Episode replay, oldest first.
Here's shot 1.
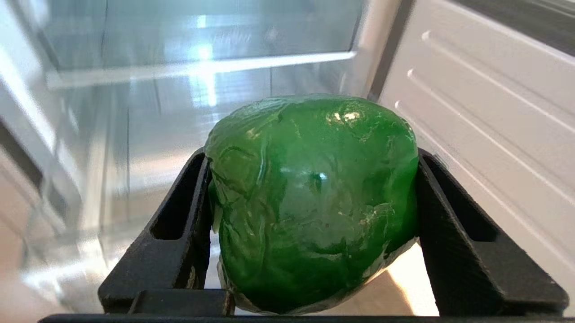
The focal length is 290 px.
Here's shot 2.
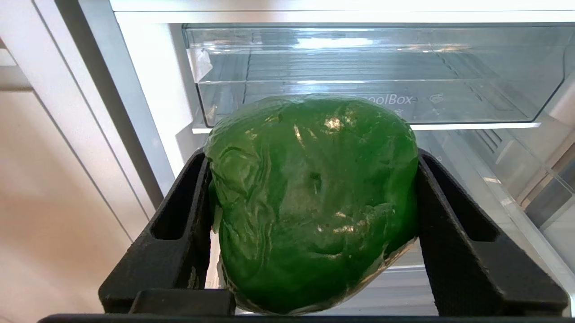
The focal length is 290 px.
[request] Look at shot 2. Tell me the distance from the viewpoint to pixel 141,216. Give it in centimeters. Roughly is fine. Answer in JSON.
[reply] {"value_cm": 54}
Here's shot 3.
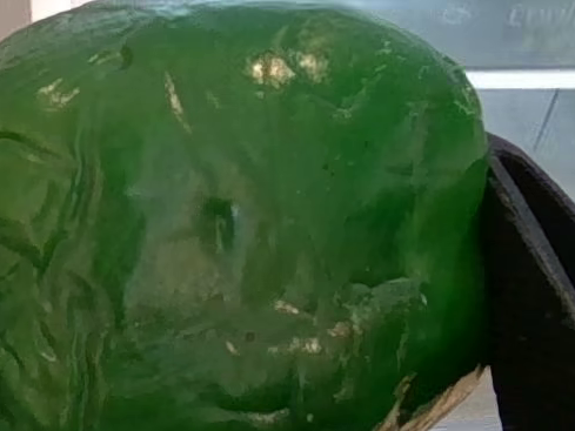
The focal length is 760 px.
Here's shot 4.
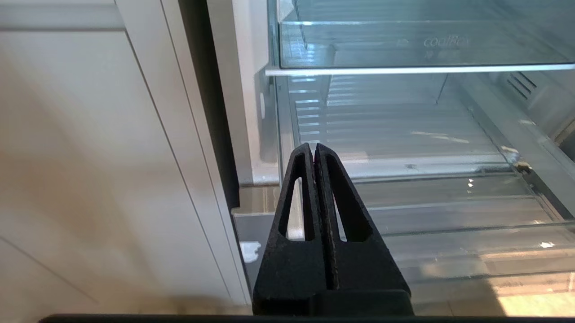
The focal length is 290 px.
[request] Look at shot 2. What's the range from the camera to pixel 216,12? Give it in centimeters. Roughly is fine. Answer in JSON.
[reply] {"value_cm": 23}
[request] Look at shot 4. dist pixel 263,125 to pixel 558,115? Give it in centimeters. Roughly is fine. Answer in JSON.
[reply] {"value_cm": 54}
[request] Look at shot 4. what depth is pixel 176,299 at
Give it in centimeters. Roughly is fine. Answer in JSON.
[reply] {"value_cm": 106}
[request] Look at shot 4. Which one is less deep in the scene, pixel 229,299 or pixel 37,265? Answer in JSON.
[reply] {"value": "pixel 37,265"}
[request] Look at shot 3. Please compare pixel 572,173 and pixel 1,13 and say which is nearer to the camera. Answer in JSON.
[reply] {"value": "pixel 1,13"}
